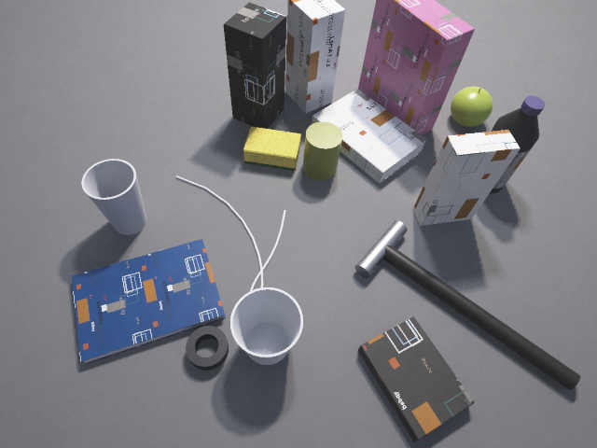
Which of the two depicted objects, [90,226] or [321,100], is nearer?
[90,226]

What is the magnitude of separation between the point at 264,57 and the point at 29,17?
675 millimetres

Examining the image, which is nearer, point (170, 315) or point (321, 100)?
point (170, 315)

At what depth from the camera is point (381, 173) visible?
2.490 feet

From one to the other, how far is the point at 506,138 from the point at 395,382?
37.1 cm

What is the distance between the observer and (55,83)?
88.1 centimetres

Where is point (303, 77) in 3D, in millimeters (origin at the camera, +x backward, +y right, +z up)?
(-811, 10, 275)

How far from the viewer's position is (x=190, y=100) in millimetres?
874

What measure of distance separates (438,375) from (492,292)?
178mm

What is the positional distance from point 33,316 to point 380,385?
497 mm

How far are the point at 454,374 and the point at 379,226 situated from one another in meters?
0.260

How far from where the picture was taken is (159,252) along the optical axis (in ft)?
2.178

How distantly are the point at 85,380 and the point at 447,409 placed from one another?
474 millimetres

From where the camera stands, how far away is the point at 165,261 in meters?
0.656

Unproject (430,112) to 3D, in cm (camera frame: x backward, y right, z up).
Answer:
(-80.5, 24.7, 20.8)

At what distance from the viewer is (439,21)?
27.04 inches

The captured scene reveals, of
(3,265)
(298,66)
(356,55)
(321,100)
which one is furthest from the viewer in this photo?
(356,55)

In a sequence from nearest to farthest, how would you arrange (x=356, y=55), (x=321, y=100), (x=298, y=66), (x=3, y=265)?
(x=3, y=265) < (x=298, y=66) < (x=321, y=100) < (x=356, y=55)

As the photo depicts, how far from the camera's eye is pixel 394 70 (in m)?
0.792

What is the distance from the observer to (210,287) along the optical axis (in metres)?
0.636

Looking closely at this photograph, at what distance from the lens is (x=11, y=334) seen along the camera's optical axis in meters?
0.598

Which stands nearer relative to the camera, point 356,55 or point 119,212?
point 119,212

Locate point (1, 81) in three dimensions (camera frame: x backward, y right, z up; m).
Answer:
(-0.876, -0.604, 0.289)
